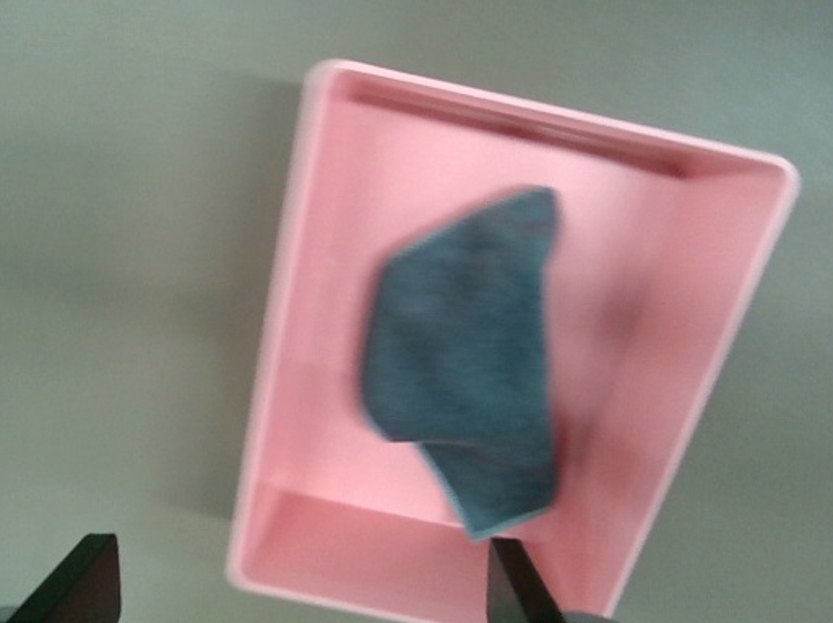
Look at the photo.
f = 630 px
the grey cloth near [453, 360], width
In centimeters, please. 12.6cm.
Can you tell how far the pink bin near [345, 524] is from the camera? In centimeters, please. 47.4cm.
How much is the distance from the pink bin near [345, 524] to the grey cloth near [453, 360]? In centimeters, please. 15.4cm.
